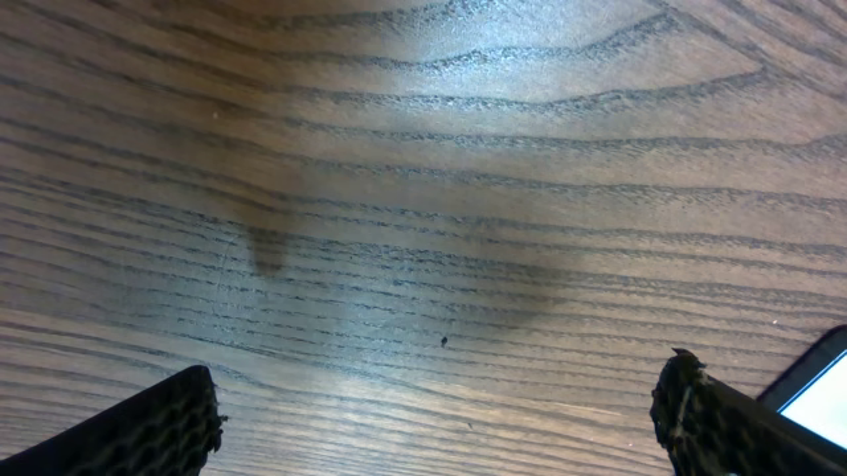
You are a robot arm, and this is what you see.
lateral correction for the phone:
right
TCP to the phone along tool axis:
4.8 cm
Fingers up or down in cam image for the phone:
down
